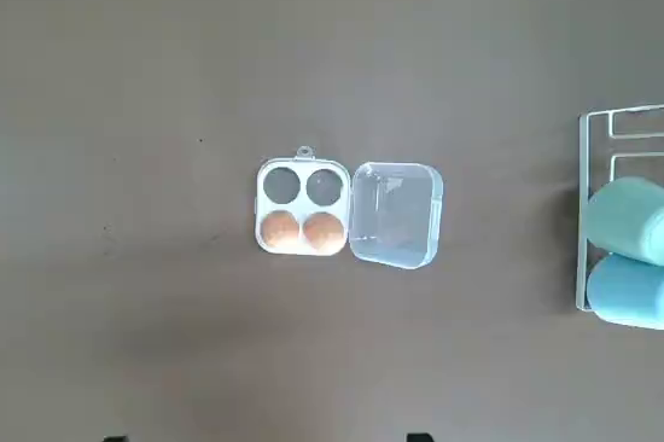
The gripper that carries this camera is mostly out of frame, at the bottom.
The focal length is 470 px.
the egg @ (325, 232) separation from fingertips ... 36 centimeters
